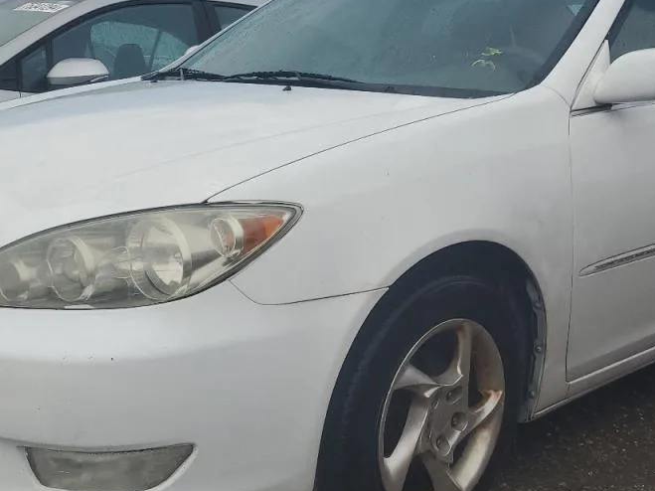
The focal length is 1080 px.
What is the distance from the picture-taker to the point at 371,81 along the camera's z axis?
2.88 meters

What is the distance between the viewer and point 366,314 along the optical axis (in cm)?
217

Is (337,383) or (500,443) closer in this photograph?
(337,383)

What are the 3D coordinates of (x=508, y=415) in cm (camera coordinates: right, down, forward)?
(45, 42, 265)

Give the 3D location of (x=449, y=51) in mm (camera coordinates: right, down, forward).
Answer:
(327, -516, 2924)

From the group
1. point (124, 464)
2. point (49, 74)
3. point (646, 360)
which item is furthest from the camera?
point (49, 74)

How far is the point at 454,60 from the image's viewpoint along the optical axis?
2882 mm

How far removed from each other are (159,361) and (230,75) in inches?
58.1

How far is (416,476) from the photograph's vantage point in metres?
2.53

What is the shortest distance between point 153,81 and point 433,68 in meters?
0.99

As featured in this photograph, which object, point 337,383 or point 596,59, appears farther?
point 596,59

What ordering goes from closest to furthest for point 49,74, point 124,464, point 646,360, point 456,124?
point 124,464
point 456,124
point 646,360
point 49,74

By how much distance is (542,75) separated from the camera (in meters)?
2.74

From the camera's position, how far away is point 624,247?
9.24ft

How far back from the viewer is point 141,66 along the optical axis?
17.2 feet

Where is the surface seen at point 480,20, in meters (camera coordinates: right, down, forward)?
(0.42, -0.61, 3.01)

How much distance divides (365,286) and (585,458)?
1.28 metres

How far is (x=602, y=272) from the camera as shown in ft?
9.06

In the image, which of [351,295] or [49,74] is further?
[49,74]

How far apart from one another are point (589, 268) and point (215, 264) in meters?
1.11

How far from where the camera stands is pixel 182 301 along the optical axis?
1.99 meters

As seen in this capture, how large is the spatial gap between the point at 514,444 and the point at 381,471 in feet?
3.12

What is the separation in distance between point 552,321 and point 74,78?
87.3 inches
